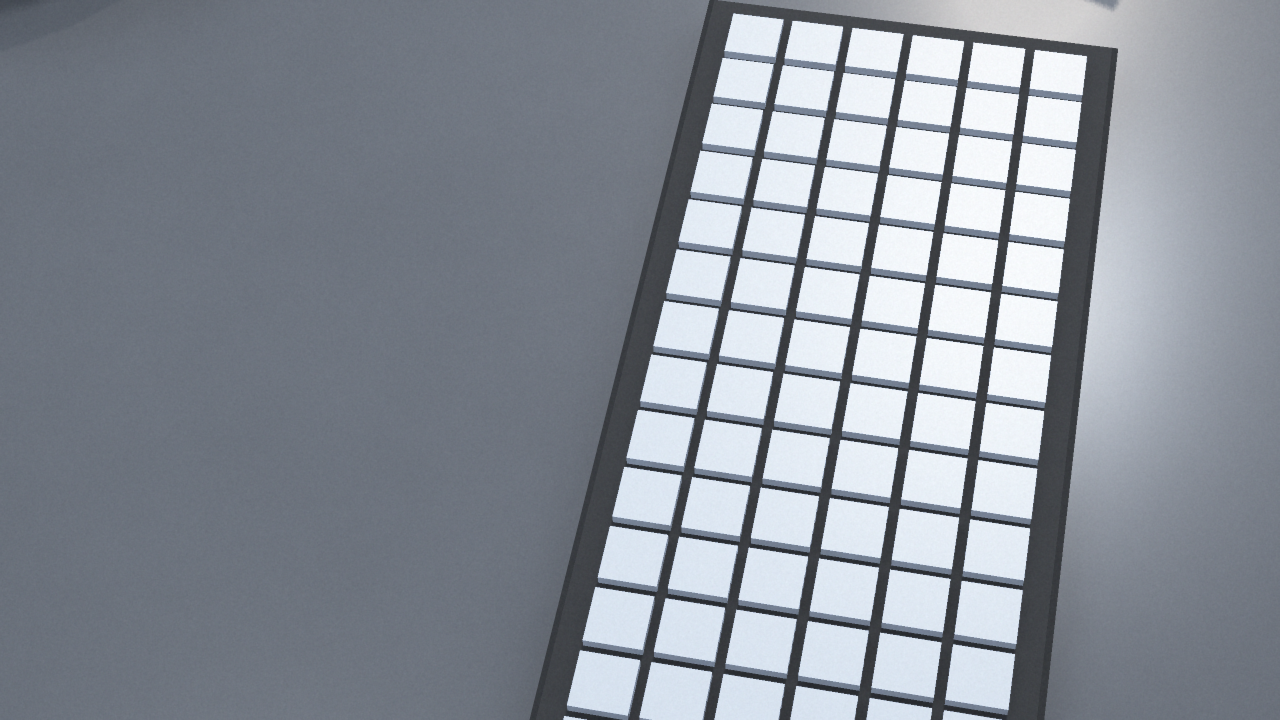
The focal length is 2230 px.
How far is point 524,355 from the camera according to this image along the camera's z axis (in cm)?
65.7

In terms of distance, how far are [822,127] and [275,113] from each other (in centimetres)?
17.6

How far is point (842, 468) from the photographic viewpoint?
0.61m

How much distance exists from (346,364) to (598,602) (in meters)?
0.12

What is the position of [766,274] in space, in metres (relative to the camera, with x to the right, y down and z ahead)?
(0.037, -0.025, 0.649)

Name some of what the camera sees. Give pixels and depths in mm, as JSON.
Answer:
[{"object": "keyboard", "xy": [845, 383], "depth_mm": 630}]

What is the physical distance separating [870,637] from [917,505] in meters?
0.04

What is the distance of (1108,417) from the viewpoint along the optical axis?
25.06 inches

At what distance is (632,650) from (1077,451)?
143mm

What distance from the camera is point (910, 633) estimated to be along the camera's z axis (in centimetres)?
58.5

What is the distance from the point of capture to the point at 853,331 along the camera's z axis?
640mm

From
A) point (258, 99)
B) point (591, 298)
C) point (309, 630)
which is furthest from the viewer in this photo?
point (258, 99)

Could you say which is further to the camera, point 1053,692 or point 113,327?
point 113,327

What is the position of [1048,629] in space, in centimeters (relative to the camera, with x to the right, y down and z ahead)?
(10.7, 7.0, 58.4)

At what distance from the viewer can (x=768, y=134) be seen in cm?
67.8

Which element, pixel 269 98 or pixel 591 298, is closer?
pixel 591 298

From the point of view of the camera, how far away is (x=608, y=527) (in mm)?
606

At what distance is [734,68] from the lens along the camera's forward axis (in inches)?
27.33
